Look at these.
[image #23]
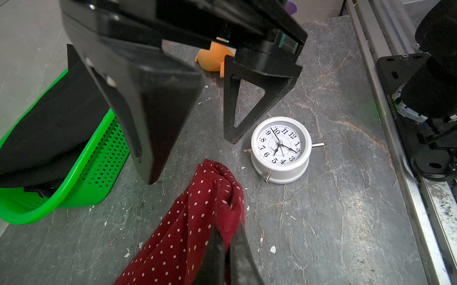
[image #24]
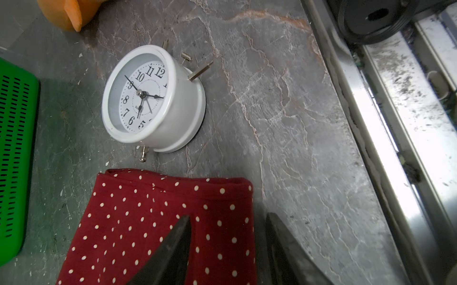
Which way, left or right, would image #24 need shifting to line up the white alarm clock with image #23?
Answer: Right
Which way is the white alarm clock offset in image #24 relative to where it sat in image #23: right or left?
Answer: Left
